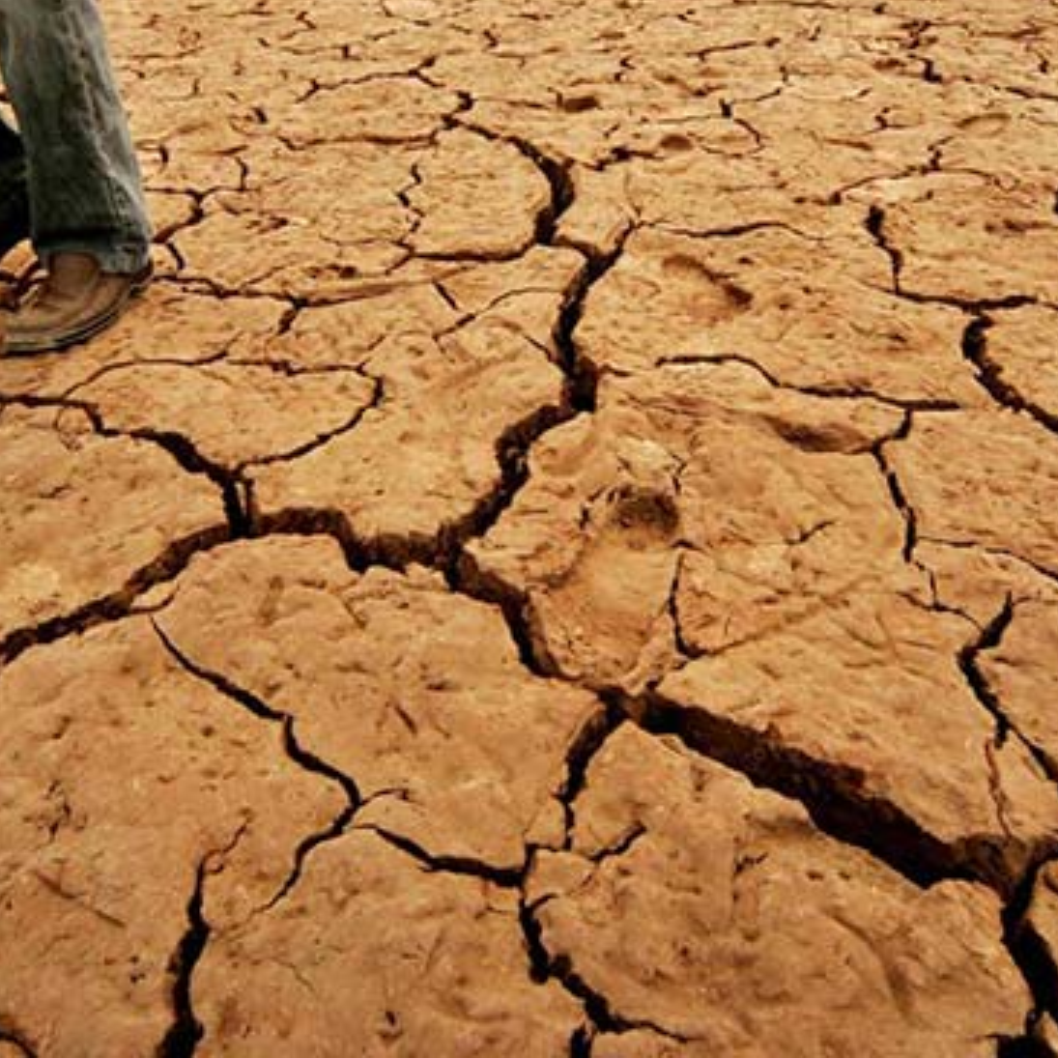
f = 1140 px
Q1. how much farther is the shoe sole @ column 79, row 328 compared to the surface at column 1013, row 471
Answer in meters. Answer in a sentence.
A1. The shoe sole @ column 79, row 328 sits 0.29 meters further back.

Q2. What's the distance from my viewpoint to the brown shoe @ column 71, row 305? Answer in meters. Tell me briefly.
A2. 1.79 meters.

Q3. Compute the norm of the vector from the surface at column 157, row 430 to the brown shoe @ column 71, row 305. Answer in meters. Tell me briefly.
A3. Looks like 0.33 meters.

